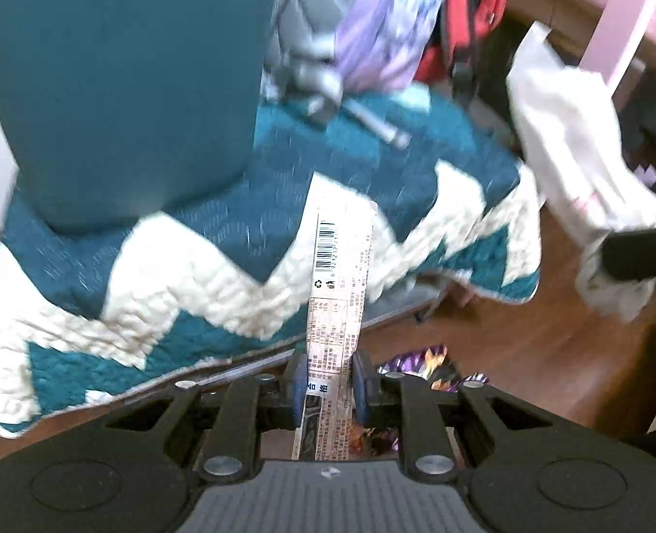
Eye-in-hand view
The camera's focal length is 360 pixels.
1. The wooden floor at x=516, y=347 — depth? Round it. Say it as you would aloud.
seventy-two centimetres
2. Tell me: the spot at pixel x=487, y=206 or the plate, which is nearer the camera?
plate not found
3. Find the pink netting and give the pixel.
not in this picture
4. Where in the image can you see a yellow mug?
not in view
5. Tell me the distance from the viewpoint to the spot at pixel x=108, y=152. Round it. Say it as you would aloud.
nineteen centimetres
